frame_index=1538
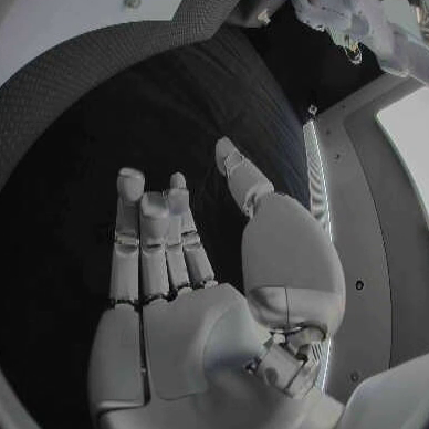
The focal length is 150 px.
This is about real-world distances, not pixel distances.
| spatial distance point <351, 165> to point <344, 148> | 0.32 m |
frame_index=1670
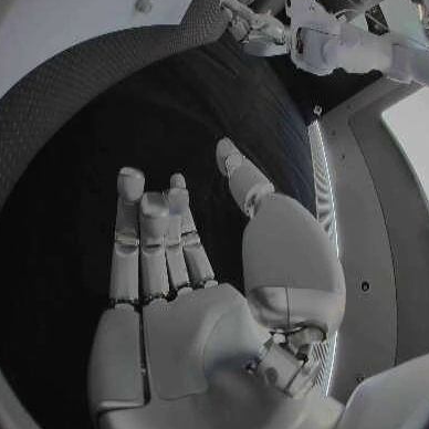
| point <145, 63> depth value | 0.26 m |
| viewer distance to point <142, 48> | 0.21 m |
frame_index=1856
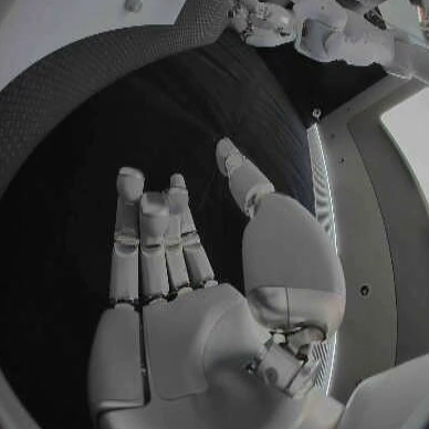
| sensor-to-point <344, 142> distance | 1.81 m |
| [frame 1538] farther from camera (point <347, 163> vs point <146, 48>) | point <347, 163> |
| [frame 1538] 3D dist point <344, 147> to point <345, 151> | 0.07 m |
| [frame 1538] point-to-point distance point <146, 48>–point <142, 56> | 0.02 m |
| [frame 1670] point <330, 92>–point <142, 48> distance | 3.40 m |
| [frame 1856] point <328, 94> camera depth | 1.98 m |
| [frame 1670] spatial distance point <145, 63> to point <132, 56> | 0.07 m |
